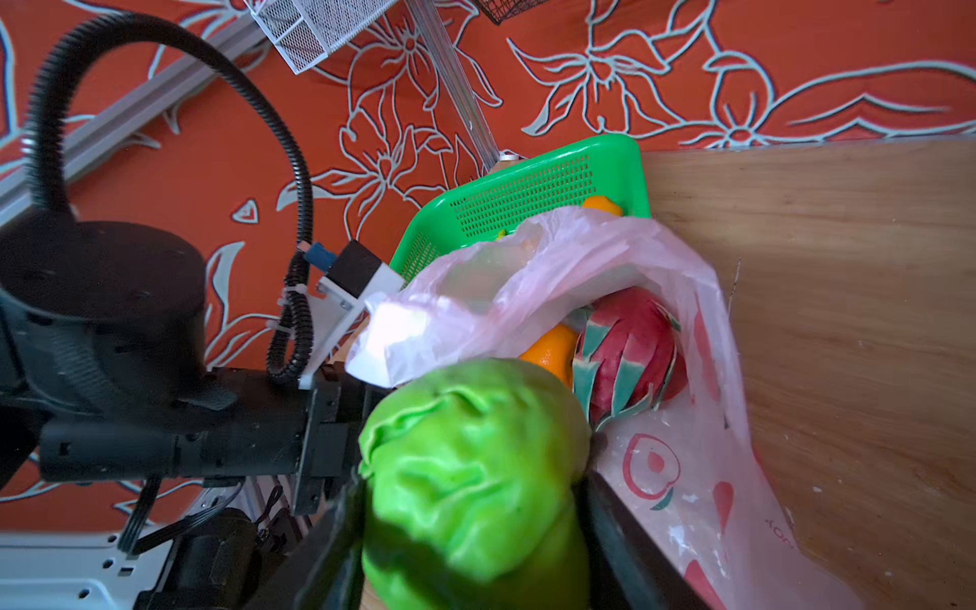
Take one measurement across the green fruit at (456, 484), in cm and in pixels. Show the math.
Physical size ≈ 4.9 cm
Edges: (367, 484), (571, 484)
Apparent size = 571 - 367 = 204 px
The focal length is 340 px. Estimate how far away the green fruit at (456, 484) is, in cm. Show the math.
Depth = focal length · physical size / apparent size = 340 · 4.9 / 204 = 8.2 cm
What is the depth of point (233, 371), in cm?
20.0
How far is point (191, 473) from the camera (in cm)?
17.6
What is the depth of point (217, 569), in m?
0.306
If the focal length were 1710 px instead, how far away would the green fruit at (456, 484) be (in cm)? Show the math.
Depth = focal length · physical size / apparent size = 1710 · 4.9 / 204 = 41.1 cm
